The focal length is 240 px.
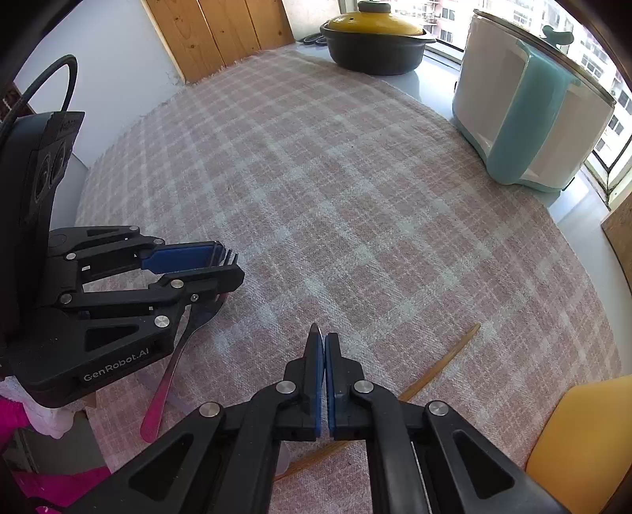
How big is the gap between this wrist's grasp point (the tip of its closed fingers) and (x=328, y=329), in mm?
24

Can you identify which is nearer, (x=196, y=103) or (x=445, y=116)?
(x=445, y=116)

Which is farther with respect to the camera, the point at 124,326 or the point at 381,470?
the point at 124,326

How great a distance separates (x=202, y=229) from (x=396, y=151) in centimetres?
19.0

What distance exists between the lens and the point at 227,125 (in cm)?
25.1

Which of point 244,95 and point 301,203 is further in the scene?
point 244,95

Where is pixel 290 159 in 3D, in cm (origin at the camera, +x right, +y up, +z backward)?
(-2.6, 10.8, -20.9)

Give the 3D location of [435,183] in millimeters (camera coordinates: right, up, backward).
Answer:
(100, 78, -180)

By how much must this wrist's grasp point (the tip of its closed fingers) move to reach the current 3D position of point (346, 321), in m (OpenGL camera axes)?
(0.017, 0.007, -0.024)

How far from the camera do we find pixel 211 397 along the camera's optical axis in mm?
146

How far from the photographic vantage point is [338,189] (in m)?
0.189

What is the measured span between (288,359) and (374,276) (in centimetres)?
7.8

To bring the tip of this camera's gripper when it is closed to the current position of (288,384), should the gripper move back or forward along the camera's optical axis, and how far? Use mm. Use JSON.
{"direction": "back", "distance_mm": 48}

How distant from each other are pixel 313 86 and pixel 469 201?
0.253m

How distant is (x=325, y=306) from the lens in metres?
0.158

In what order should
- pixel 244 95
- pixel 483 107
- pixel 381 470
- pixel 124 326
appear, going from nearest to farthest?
pixel 381 470 → pixel 124 326 → pixel 483 107 → pixel 244 95

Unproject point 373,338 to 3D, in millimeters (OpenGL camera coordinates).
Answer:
(35, -40, -147)

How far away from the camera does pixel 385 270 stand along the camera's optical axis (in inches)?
6.34

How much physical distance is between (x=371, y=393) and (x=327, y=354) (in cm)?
3.1

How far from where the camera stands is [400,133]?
0.672 feet

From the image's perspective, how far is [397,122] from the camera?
0.695 ft

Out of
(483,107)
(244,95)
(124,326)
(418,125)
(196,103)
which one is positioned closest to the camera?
(124,326)

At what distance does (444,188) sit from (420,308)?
107mm

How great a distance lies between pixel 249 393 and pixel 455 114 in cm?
32.4

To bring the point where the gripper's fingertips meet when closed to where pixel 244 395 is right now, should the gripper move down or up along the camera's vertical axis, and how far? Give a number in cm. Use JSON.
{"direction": "down", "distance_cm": 4.5}

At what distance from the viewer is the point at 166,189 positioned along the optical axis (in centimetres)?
22.7

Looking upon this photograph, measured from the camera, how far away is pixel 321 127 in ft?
0.724
